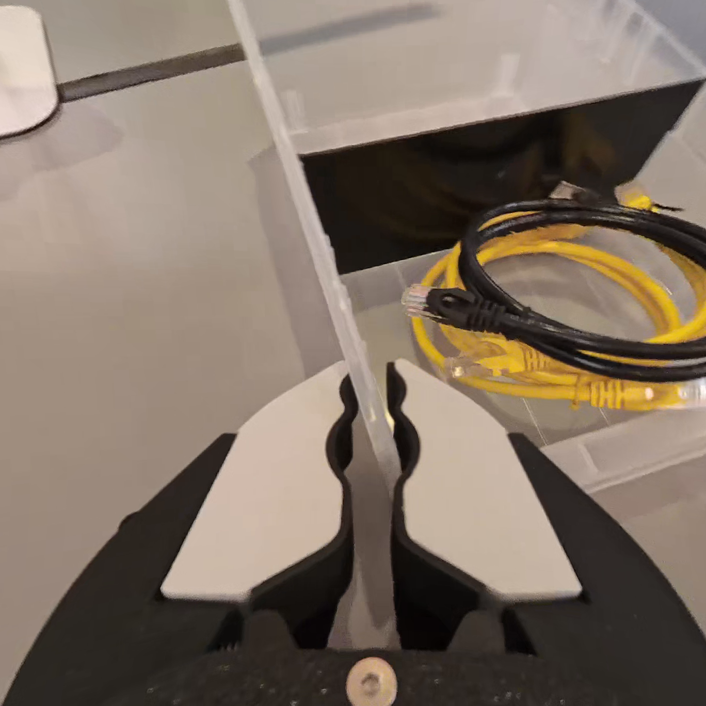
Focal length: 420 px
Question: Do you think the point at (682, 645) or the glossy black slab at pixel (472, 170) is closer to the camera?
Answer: point at (682, 645)

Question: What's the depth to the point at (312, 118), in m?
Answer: 0.293

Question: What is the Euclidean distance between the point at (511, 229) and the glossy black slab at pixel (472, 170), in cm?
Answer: 3.3

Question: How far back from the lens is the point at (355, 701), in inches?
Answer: 1.8

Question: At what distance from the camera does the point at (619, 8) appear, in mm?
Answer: 235

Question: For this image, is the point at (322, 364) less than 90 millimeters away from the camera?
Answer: no

